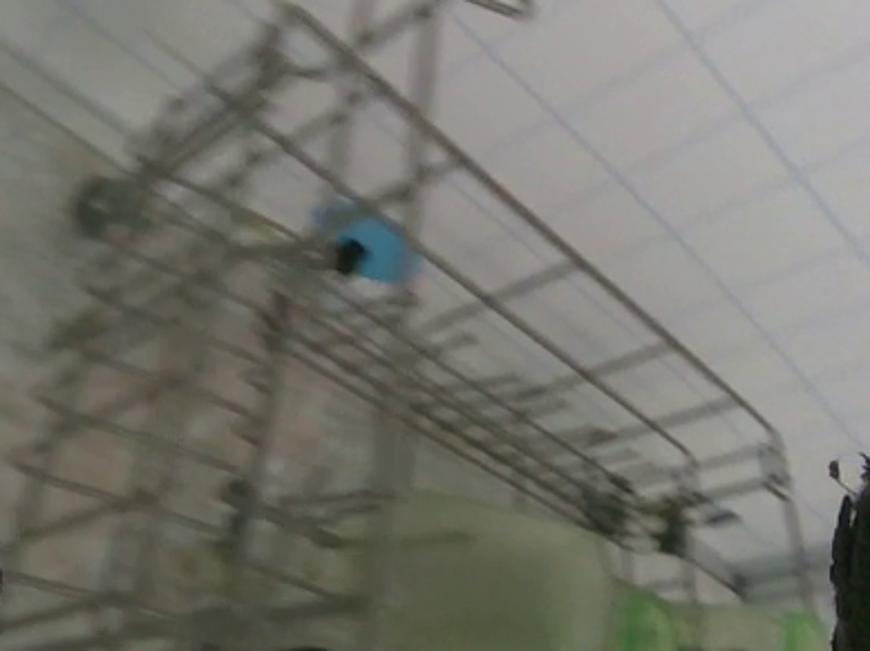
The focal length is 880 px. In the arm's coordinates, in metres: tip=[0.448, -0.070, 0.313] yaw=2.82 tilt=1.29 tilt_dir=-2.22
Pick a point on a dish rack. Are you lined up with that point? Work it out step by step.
Dish rack: pixel (242, 399)
Spot straight below the gripper: left of the image
Gap right in the image ≈ 0.192 m
Gap up in the image ≈ 0.195 m
Image right, in the arm's axes = (cos(yaw), sin(yaw)) = (cos(2.82), sin(2.82)) = (-0.949, 0.316)
Image up, in the arm's axes = (-sin(yaw), cos(yaw)) = (-0.316, -0.949)
Move = gap right × image right + gap up × image up = 0.192 × (-0.949, 0.316) + 0.195 × (-0.316, -0.949) = (-0.244, -0.124) m
Target = tip + move = (0.448, -0.070) + (-0.244, -0.124) = (0.204, -0.194) m
Distance to move = √((-0.244)² + (-0.124)²) = 0.274 m
Lined up (within 0.02 m)? 0.274 ≥ 0.02, so no
